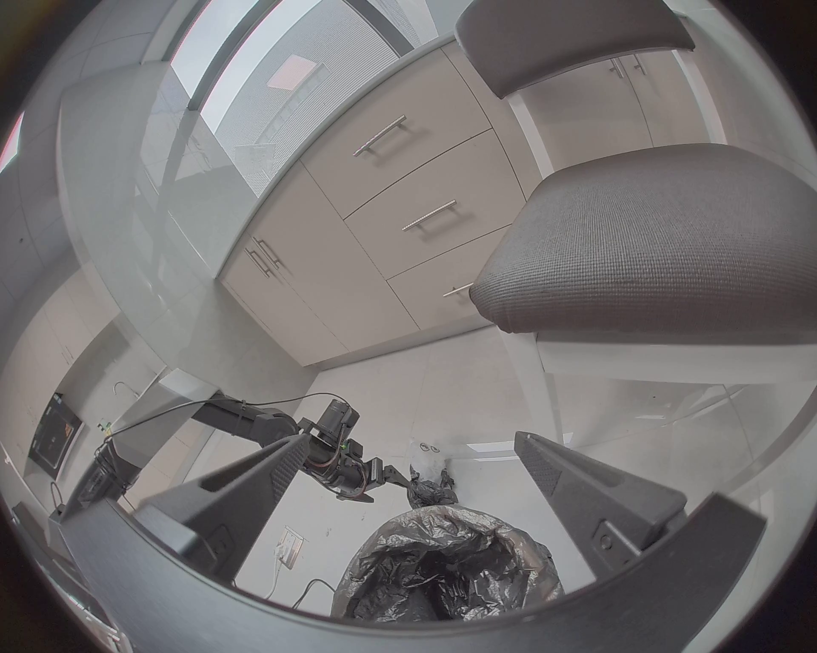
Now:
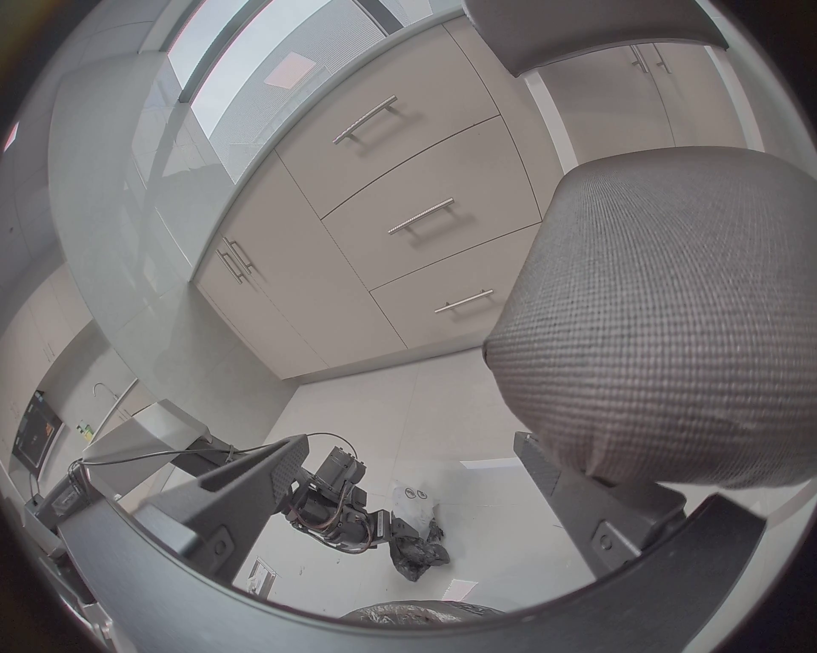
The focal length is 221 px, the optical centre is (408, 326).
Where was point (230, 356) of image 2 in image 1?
[255, 345]
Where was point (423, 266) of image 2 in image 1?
[432, 257]
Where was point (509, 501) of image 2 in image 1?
[510, 453]
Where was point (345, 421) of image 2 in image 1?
[365, 398]
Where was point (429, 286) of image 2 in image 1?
[438, 274]
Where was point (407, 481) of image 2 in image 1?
[422, 438]
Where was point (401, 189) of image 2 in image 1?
[412, 193]
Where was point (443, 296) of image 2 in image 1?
[450, 282]
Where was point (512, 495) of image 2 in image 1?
[512, 448]
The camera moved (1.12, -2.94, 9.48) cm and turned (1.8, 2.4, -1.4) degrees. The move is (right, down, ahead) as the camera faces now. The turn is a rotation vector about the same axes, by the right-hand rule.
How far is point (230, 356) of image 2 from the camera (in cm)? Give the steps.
Match in image 1: (255, 345)
Lens distortion: too large to triangulate
Estimated depth ≈ 85.1 cm
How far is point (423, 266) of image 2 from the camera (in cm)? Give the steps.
Match in image 1: (432, 257)
Lens distortion: small
Without the rotation = (432, 257) rotated by (-1.8, -2.4, 1.4) degrees = (424, 265)
Shift in x = 424 − 423 = 1 px, too small to triangulate
Estimated depth ≈ 51.2 cm
